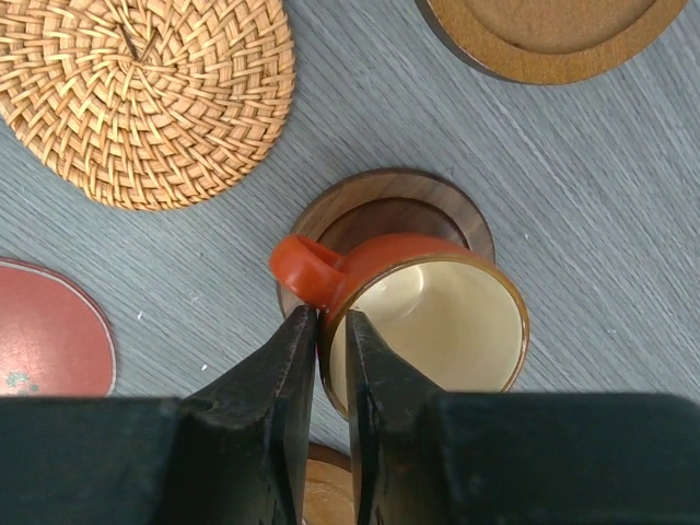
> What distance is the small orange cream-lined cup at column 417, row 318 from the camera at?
Around 6.7 inches
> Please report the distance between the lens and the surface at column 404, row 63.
Around 6.6 inches
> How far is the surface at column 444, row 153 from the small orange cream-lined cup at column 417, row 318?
Around 2.5 inches
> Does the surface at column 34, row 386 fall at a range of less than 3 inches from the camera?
No
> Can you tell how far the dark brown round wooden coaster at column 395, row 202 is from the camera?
Around 7.0 inches
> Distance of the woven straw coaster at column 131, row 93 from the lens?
Around 5.9 inches
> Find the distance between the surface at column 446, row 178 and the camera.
Around 7.3 inches
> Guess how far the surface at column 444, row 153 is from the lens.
Around 7.2 inches
